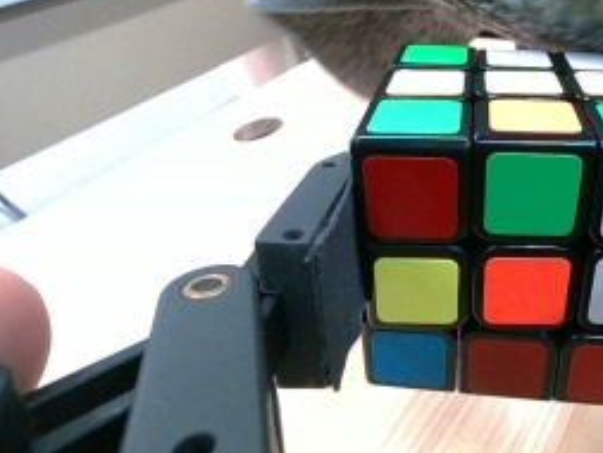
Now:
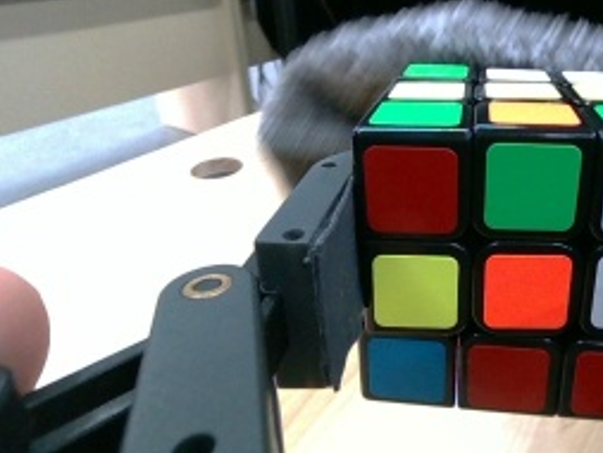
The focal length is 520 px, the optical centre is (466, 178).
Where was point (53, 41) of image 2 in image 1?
[116, 31]
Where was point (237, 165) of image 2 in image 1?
[277, 124]
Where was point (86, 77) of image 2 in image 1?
[151, 61]
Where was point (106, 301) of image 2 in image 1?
[162, 270]
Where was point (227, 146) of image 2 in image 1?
[267, 106]
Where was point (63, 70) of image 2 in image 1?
[129, 57]
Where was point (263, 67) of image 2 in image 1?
hidden
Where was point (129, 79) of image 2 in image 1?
[190, 57]
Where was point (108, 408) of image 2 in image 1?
on the gripper
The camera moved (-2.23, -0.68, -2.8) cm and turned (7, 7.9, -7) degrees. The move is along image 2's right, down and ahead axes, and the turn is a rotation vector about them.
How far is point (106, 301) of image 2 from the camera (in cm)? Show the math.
Same point in image 1: (162, 270)
Lens distortion: small
With the camera's turn undone = (162, 270) rotated by (-7, -7.9, 7) degrees = (32, 302)
Disparity in x = 32 - 106 = -74 px
Pixels from centre = 32 - 466 = -434 px
Depth = (focal length * move right - pixels from centre * move ahead) / disparity = (520 * (-2.23) - (-434) * (-2.8)) / (-74) = (-1159.6 - 1215.2) / (-74) = -2374.8 / (-74) = 32.1 cm
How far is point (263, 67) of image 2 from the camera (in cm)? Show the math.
Same point in image 1: hidden, so can't triangulate
Estimated depth: about 191.6 cm
